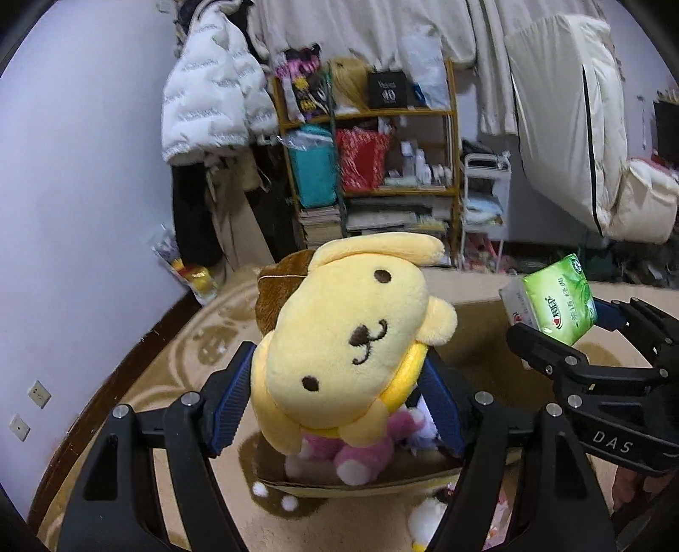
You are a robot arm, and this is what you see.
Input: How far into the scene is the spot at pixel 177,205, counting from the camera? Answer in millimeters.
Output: 872 millimeters
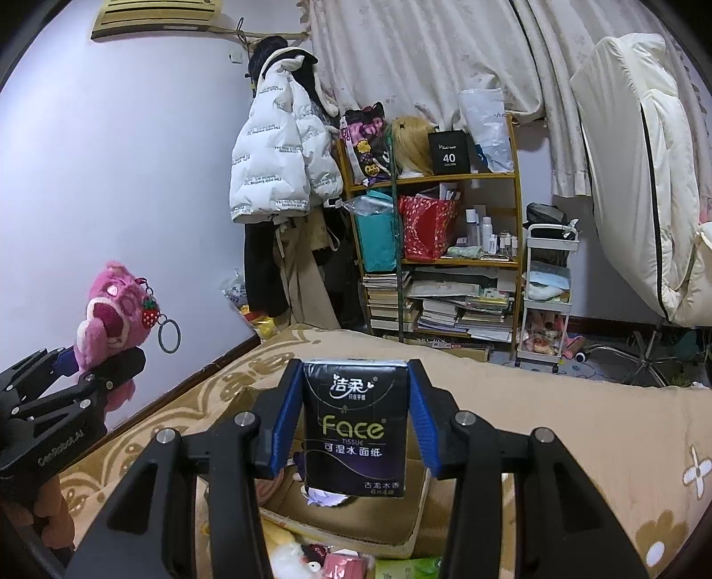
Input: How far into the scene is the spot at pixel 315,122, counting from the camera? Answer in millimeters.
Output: 946 millimeters
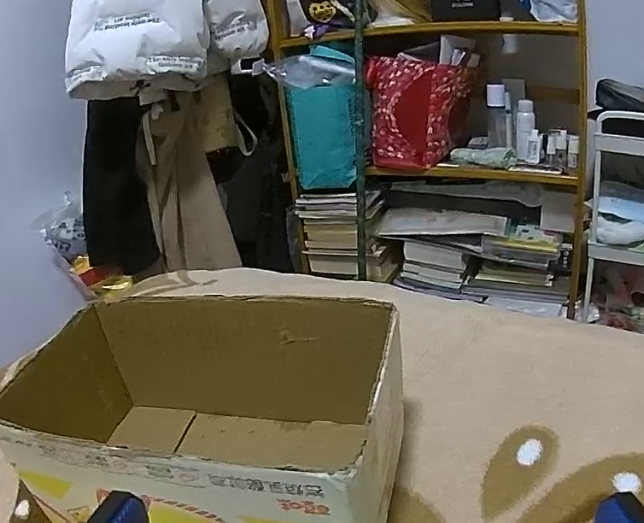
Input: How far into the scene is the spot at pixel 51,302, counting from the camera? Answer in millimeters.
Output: 1333 millimeters
